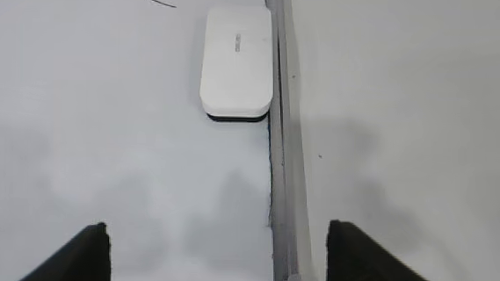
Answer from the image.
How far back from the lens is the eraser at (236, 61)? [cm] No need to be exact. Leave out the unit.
38

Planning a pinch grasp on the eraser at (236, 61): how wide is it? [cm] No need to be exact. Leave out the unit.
6

